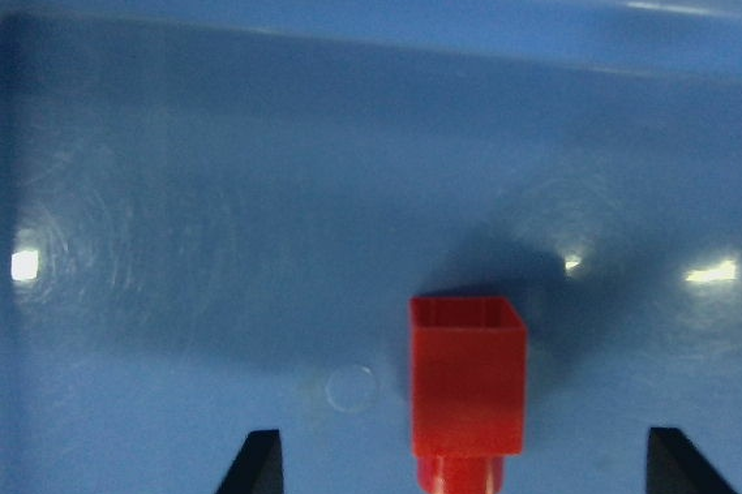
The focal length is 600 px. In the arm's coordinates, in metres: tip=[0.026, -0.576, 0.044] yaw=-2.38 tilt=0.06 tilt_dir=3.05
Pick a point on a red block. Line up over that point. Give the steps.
Red block: at (468, 390)
Going straight down, the gripper lands at: (465, 430)
Offset right in the image ≈ 0.000 m
Offset up in the image ≈ 0.011 m
Image right, in the arm's axes = (cos(yaw), sin(yaw)) = (cos(-2.38), sin(-2.38)) = (-0.724, -0.690)
Image up, in the arm's axes = (-sin(yaw), cos(yaw)) = (0.690, -0.724)
Move = offset right · image right + offset up · image up = 0.000 · (-0.724, -0.690) + 0.011 · (0.690, -0.724) = (0.008, -0.008) m
Goal = tip + move = (0.026, -0.576) + (0.008, -0.008) = (0.034, -0.584) m
Distance to move = √(0.008² + (-0.008)²) = 0.011 m
Lined up before the move (within 0.02 m)? 0.011 < 0.02, so yes
